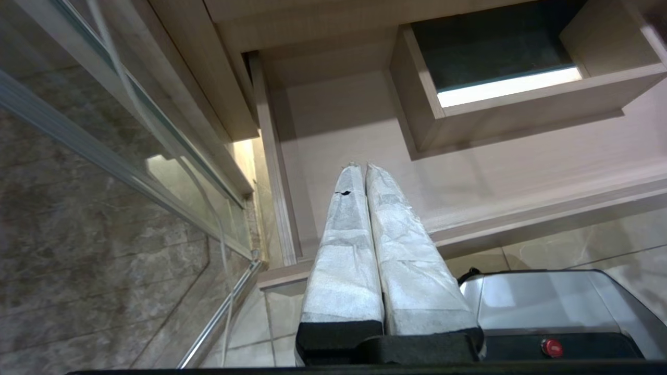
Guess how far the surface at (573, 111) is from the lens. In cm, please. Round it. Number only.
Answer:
61
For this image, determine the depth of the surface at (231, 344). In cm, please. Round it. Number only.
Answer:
74
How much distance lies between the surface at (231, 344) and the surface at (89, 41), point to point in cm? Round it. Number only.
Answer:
64
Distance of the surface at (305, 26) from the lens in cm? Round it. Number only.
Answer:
48
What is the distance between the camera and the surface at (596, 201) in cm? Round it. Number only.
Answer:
38
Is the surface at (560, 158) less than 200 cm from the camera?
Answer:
yes
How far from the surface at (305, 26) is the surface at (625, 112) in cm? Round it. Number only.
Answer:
64
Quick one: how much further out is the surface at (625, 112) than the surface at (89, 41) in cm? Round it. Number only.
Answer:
35
